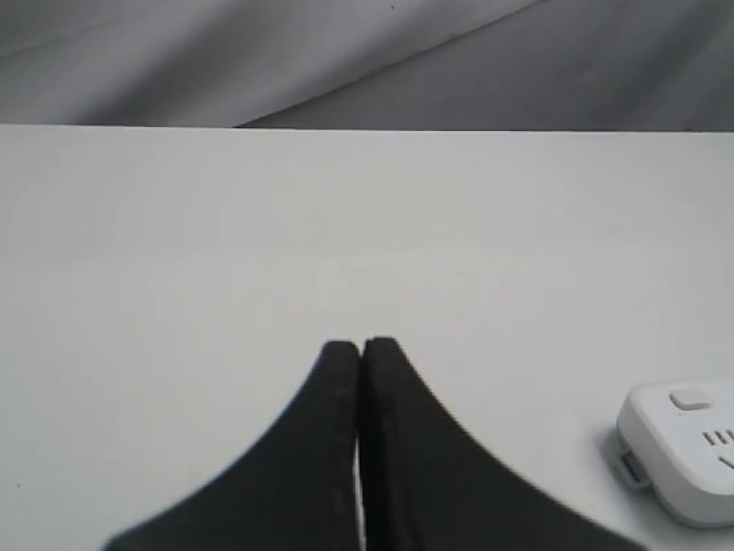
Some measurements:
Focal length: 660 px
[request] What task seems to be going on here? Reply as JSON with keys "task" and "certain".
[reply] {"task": "unclear, gripper is over a table with a white object off to the right", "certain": false}
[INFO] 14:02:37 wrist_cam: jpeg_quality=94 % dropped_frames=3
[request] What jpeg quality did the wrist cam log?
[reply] The wrist cam logged a jpeg quality of 94 %.
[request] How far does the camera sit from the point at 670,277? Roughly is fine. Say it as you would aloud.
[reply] Forty-nine centimetres.
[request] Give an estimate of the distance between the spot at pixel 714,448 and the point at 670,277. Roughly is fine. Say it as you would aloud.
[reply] Twenty centimetres.
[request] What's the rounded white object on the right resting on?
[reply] the white tabletop
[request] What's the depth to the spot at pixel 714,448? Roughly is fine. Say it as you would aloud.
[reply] Thirty-two centimetres.
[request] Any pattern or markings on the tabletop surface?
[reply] No, it's plain white and smooth, apart from a few tiny dark specks.
